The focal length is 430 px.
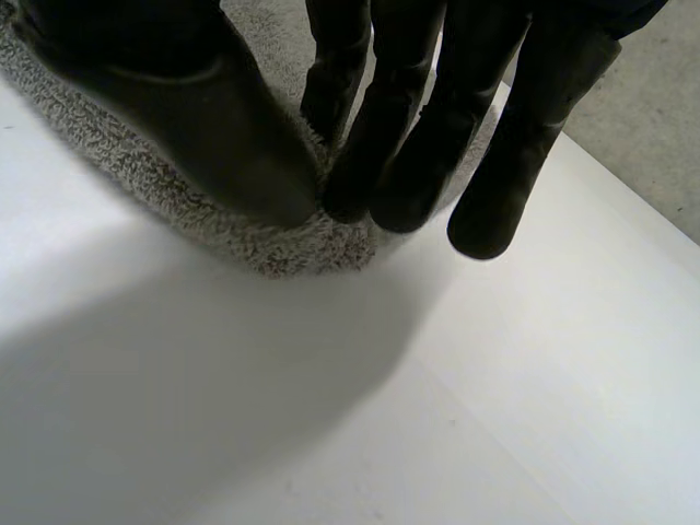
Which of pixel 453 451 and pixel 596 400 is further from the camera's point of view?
pixel 596 400

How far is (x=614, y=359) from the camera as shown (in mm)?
222

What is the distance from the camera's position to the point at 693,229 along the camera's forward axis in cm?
53.8

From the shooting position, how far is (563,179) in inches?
17.09

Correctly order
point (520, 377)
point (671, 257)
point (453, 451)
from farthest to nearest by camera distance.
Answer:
point (671, 257) > point (520, 377) > point (453, 451)

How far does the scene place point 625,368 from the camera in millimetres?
222

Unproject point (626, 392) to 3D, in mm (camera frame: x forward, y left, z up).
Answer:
(207, -136, -65)

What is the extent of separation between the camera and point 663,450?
0.630 feet

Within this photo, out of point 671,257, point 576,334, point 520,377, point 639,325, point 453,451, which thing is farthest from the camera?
point 671,257

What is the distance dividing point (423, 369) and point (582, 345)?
4.22 inches

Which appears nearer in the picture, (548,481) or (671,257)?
(548,481)

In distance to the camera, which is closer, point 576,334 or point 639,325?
point 576,334

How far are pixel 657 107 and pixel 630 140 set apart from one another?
0.045m

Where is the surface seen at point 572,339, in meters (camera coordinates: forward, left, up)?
(0.211, -0.112, -0.040)

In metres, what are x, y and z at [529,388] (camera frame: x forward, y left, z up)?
(0.173, -0.074, -0.053)

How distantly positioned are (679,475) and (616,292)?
0.130 metres

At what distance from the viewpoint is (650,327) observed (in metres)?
0.275

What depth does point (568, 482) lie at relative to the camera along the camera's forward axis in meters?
0.153

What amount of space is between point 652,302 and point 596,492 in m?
0.211

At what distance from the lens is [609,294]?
10.97 inches

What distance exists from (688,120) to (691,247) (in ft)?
0.495

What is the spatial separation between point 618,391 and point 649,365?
0.052 meters

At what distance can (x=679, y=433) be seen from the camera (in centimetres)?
20.8
